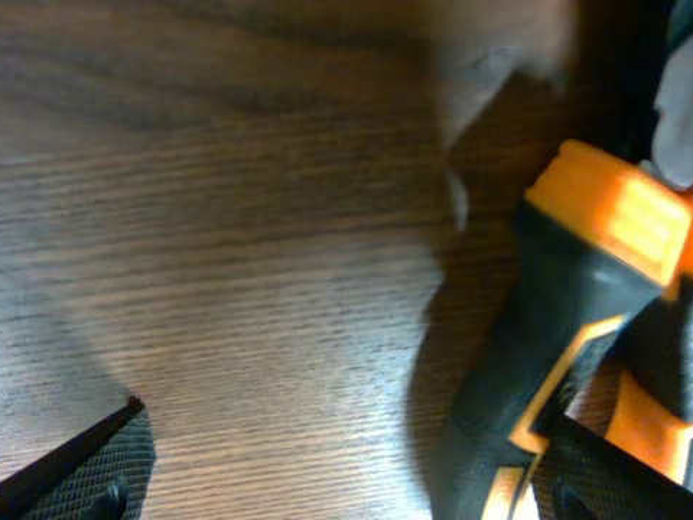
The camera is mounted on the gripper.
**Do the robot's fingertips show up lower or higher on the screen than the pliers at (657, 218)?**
The robot's fingertips are lower in the picture.

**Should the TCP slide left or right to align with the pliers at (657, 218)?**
Right, that's it.

